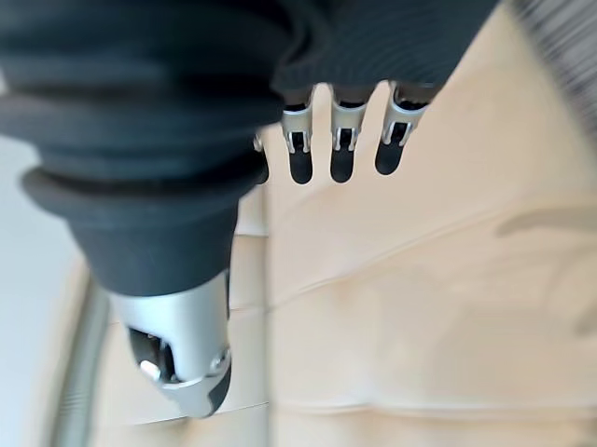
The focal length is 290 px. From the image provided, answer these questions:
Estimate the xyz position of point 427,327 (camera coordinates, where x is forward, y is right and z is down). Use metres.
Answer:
(0.324, 0.154, 0.098)

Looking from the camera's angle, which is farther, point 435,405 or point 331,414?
point 331,414

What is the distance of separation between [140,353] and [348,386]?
0.39m

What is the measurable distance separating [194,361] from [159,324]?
0.02 m

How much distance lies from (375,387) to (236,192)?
15.03 inches

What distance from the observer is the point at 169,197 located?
0.05 m

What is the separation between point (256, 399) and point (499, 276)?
50.7 centimetres

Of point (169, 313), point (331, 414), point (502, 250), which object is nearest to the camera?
point (169, 313)

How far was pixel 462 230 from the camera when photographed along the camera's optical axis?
1.034 ft

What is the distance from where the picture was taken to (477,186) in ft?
1.04

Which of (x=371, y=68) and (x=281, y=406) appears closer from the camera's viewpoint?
(x=371, y=68)

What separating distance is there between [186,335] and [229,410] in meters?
0.62

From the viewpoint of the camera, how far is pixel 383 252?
15.22 inches

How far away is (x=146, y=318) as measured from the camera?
0.07 m

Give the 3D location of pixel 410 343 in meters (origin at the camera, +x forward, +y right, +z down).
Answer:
(0.337, 0.141, 0.119)

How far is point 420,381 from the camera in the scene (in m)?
0.32

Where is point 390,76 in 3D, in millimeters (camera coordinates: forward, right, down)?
(76, 27, -41)

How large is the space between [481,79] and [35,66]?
42.1cm

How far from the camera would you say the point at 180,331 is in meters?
0.07

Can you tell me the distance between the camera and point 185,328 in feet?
0.23

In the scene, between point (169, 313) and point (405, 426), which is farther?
point (405, 426)

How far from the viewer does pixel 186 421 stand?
572 millimetres

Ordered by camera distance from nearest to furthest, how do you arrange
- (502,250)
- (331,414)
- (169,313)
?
1. (169,313)
2. (502,250)
3. (331,414)
